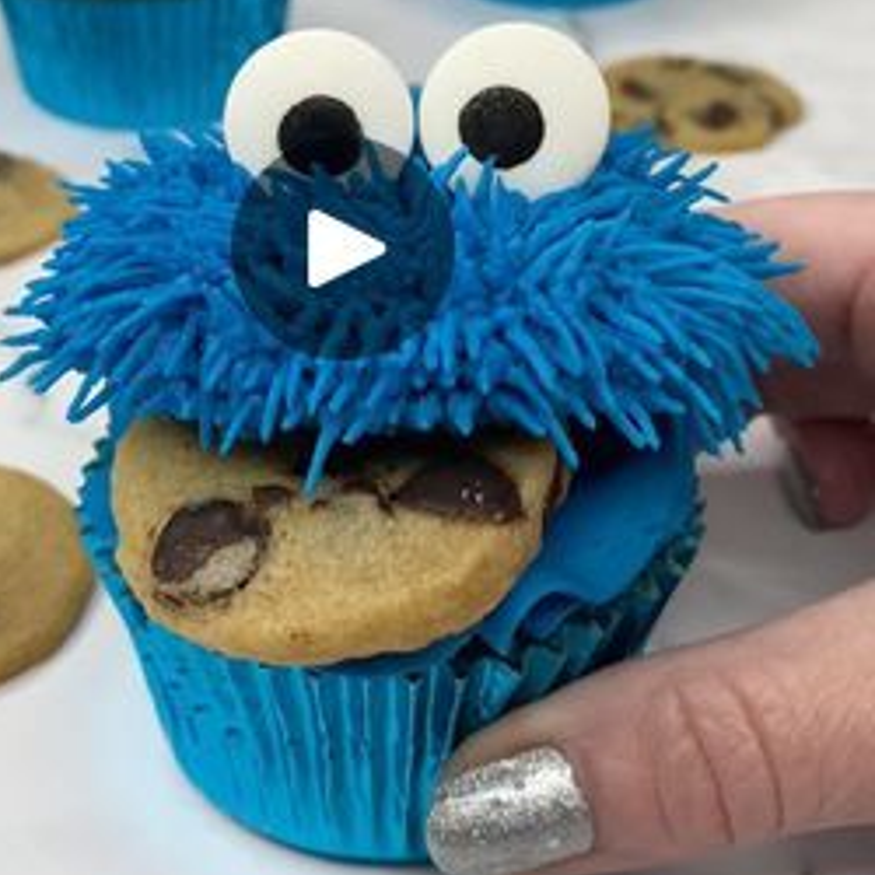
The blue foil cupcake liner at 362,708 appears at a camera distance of 14.0in.
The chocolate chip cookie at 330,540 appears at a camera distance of 13.6in.
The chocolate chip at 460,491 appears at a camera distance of 13.7in.
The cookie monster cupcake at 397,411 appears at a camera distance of 13.6in.
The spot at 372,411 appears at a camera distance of 13.6in.
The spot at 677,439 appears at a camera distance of 14.7in.
